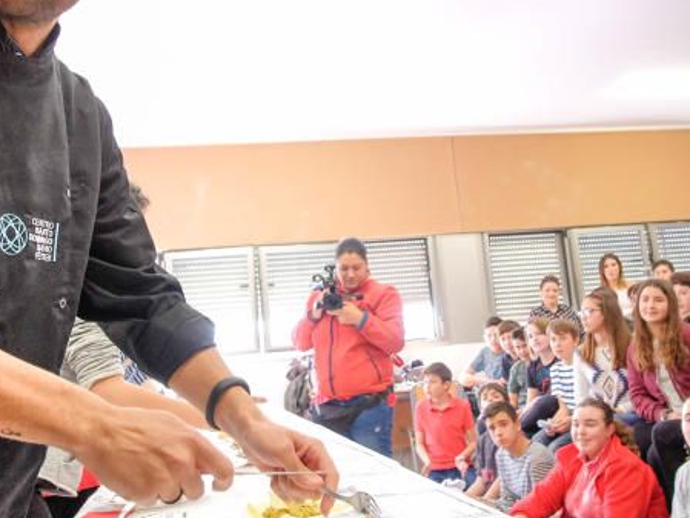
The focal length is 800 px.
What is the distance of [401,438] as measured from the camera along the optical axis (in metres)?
6.78

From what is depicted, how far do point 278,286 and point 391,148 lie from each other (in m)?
1.63

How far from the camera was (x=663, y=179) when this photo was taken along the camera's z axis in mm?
7827

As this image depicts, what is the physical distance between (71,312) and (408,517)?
0.67 meters

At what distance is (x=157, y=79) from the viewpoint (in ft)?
17.9

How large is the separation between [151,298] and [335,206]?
6.12 meters

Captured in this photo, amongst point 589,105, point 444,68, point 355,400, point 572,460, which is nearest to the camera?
point 572,460

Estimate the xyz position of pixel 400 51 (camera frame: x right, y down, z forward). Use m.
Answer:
(0.37, -1.38, 5.27)

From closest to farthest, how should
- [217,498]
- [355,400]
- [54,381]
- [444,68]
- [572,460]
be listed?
[54,381], [217,498], [572,460], [355,400], [444,68]

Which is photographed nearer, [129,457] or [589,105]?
[129,457]

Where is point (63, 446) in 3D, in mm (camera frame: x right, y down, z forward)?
(-239, 158, 694)

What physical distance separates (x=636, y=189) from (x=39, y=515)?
7312 millimetres

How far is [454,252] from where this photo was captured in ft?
24.2

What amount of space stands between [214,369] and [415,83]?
16.9 ft

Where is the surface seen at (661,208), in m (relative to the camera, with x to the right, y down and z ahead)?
(3.06, -0.50, 7.80)

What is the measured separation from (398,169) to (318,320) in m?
3.00

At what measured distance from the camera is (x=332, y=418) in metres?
4.66

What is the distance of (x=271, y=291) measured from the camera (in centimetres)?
717

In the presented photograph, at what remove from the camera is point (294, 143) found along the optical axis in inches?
285

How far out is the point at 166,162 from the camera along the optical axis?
7065mm

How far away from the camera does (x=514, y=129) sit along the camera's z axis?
759 cm

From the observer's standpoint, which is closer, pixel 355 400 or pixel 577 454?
pixel 577 454

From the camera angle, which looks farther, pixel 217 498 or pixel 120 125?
pixel 120 125
